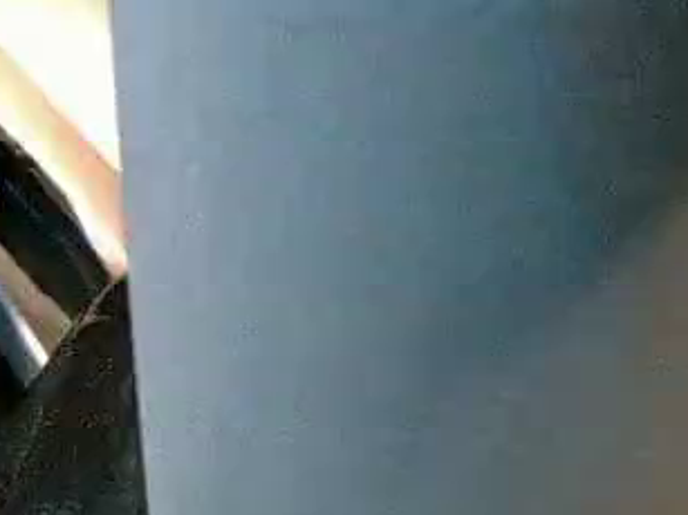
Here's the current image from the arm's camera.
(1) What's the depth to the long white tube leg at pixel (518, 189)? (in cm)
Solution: Maybe 4.4 cm.
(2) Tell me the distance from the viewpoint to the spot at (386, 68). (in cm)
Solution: Approximately 4.2 cm.
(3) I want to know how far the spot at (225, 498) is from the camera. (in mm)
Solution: It's 61 mm away.
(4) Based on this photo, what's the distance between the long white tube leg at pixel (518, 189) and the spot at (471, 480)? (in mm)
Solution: Around 20 mm.
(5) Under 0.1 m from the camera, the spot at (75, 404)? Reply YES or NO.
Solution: YES
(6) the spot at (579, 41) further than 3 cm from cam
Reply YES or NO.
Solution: YES
